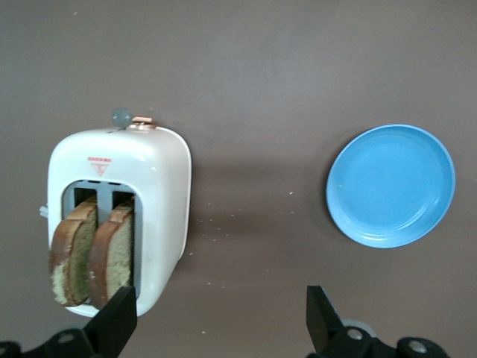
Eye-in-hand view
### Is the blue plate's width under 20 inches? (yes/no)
Yes

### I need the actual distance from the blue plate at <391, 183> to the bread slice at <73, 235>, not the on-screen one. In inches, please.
17.7 inches

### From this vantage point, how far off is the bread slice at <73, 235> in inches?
10.8 inches

